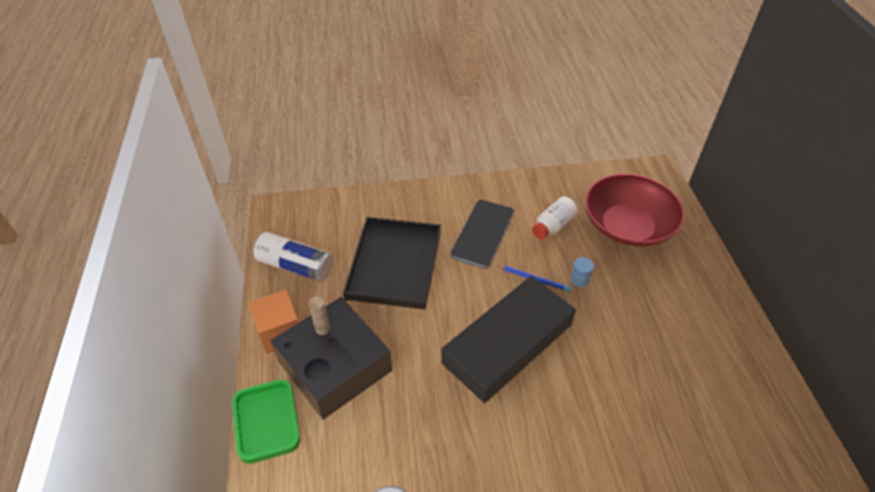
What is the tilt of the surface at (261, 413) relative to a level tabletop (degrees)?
~0°

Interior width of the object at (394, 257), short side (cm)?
~13.4 centimetres

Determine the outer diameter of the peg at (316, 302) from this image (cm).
~2.2 centimetres

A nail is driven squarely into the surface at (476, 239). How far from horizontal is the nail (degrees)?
~90°

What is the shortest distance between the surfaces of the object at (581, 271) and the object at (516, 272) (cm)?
~1.3 centimetres

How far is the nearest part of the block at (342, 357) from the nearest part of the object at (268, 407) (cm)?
~0.8 centimetres

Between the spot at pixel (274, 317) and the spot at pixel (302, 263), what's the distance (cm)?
~12.6 centimetres

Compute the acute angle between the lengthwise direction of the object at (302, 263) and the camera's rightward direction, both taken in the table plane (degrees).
~22°

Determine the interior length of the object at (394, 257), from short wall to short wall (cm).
~17.4 centimetres

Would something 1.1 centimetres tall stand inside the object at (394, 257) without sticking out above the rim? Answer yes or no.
yes

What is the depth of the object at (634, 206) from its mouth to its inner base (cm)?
~4.4 centimetres

